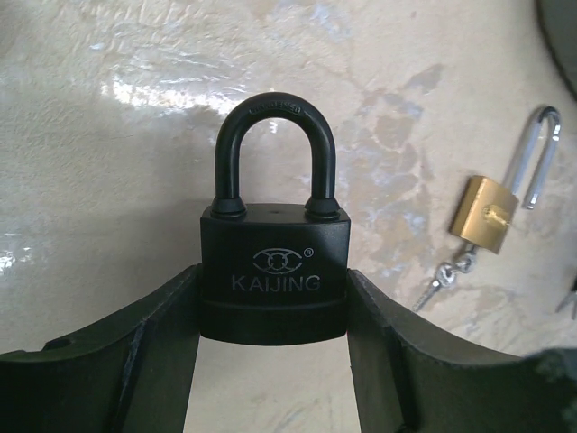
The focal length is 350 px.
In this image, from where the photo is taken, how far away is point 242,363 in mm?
187

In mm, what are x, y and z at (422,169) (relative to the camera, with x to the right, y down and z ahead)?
(82, -32, 224)

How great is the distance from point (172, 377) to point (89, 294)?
6.1 cm

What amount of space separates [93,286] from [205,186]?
0.061 m

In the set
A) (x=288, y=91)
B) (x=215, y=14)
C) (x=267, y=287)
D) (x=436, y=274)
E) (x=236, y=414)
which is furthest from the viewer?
(x=436, y=274)

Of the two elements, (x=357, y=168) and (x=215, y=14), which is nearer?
(x=215, y=14)

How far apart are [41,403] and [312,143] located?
9.4cm

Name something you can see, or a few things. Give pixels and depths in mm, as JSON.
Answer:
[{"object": "black padlock", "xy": [274, 271], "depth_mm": 118}]

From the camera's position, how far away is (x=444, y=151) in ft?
0.756

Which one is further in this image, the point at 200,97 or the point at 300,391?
the point at 300,391

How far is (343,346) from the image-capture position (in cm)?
22.4

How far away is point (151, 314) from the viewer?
0.309ft

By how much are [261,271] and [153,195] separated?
6.2cm

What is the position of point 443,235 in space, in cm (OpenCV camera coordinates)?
(10.6, 1.2, 25.0)

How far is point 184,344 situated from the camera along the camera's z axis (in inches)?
4.64

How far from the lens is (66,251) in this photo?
13.4 cm

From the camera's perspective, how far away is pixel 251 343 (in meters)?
0.123

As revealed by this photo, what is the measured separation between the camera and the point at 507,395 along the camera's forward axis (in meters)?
0.044
